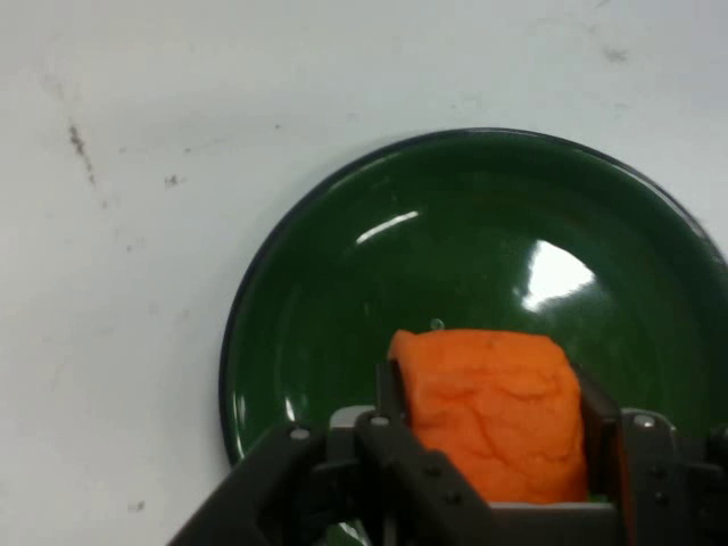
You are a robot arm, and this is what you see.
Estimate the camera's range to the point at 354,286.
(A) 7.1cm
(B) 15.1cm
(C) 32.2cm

C

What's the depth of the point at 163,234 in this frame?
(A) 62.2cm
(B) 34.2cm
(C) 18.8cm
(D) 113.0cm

B

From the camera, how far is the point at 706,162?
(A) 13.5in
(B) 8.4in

A

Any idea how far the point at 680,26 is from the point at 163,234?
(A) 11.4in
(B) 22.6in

A

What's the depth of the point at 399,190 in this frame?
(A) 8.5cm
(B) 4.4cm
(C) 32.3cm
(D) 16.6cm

C

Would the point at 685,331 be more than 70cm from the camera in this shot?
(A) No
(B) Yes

A

